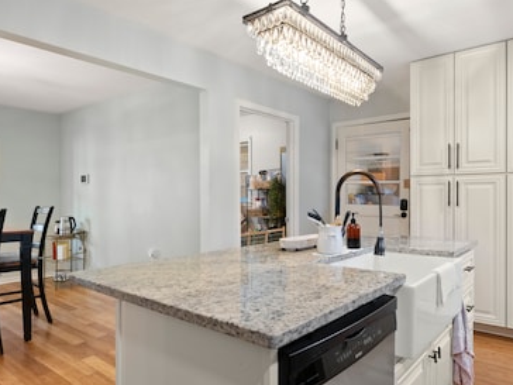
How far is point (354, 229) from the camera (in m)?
2.127
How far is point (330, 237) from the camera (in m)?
1.864
